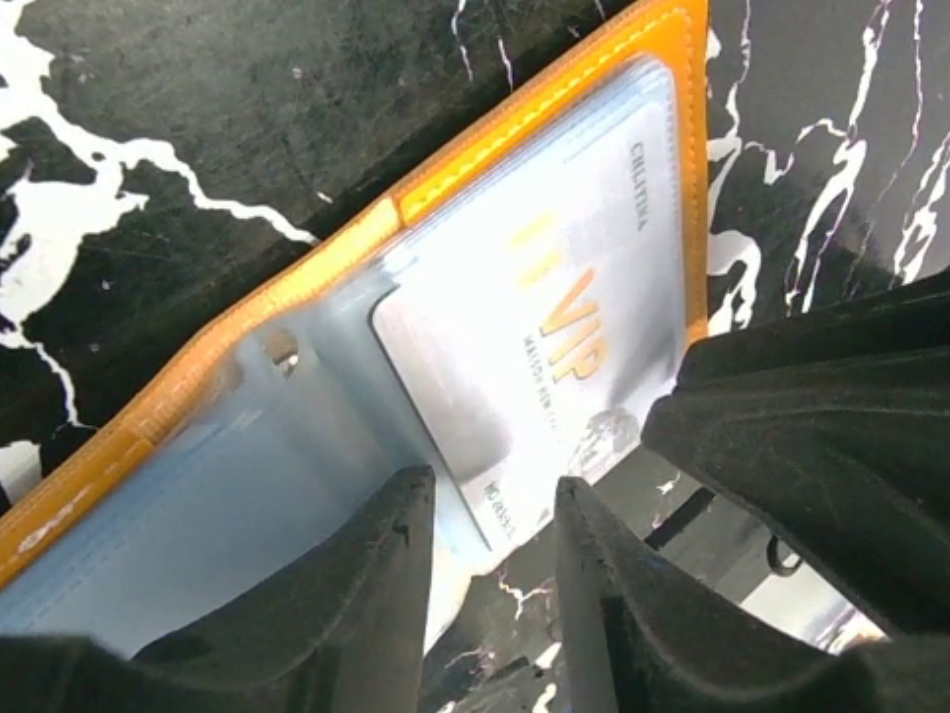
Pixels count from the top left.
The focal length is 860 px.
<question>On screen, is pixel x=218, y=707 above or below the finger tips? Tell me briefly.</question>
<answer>Pixel x=218, y=707 appears below the finger tips in the image.</answer>
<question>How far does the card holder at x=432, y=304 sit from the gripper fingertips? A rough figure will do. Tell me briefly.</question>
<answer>Approximately 4 centimeters.</answer>
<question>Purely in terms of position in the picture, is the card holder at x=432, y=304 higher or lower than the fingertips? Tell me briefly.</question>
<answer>In the picture, the card holder at x=432, y=304 appears higher than the fingertips.</answer>
